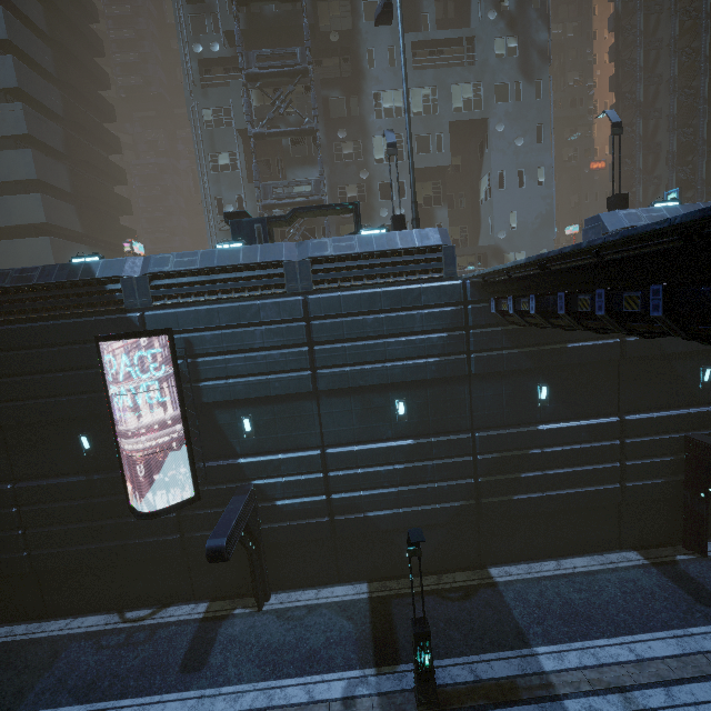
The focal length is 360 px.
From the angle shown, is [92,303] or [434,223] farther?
[434,223]

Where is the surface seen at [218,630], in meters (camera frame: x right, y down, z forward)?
(-5.10, 10.22, 13.22)

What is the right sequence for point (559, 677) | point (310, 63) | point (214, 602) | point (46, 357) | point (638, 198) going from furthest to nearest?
point (638, 198), point (310, 63), point (214, 602), point (46, 357), point (559, 677)

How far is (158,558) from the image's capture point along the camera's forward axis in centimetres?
1443

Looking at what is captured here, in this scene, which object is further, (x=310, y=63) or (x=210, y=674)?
(x=310, y=63)

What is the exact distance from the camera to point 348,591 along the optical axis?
14.4 metres

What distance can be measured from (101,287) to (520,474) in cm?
1771

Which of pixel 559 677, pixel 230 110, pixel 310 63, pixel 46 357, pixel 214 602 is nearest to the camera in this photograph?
pixel 559 677

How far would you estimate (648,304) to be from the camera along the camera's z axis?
6.41 metres

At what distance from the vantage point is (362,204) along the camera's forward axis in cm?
2642

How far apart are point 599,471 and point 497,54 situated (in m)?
28.6

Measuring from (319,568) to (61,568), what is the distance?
408 inches

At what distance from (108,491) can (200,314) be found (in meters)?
7.83

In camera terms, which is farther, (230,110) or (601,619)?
(230,110)

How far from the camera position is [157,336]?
12.4m

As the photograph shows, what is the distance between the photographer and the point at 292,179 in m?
24.6

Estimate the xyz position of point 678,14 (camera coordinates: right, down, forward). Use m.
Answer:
(26.55, -28.02, 29.25)

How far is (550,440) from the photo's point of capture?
14.2 m

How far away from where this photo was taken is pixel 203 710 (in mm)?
10555

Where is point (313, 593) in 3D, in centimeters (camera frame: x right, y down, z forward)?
(-170, 971, 1449)

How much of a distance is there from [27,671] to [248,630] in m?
7.54

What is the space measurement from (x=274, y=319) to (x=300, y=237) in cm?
1397

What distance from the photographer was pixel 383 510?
1440cm
